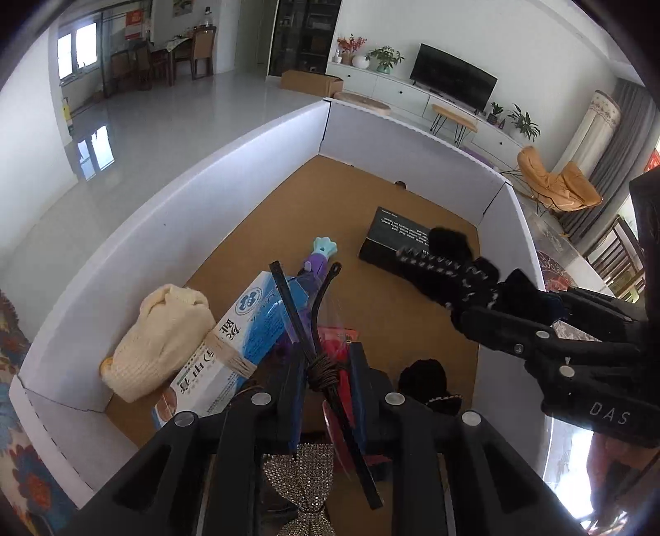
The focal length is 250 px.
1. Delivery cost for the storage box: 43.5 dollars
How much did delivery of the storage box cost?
43.5 dollars
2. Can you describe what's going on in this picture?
A black gripper is held over a large open box with white sides and a brown bottom, which contains assorted small items such as cartons, a cream knitted item and a sparkly bow. Another black gripper reaches in from the right. Behind the box is a bright living space with a television, plants and a tan chair.
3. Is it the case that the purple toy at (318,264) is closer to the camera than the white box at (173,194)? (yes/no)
no
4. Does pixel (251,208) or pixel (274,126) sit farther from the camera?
pixel (251,208)
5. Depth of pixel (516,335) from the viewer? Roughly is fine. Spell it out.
ten centimetres
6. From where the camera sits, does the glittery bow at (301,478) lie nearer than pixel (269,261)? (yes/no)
yes
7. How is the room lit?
Brightly, with daylight reflections on the floor
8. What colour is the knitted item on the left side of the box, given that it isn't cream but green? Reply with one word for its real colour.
Cream
